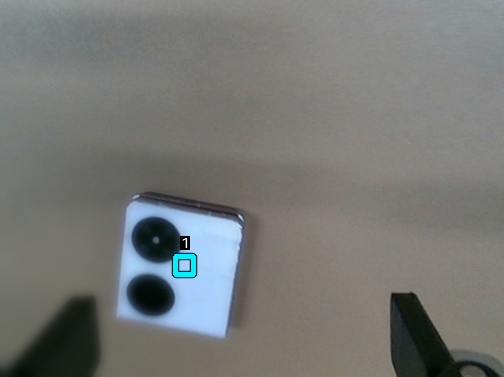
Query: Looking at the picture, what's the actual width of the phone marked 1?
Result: Somewhere near 7.4 centimetres.
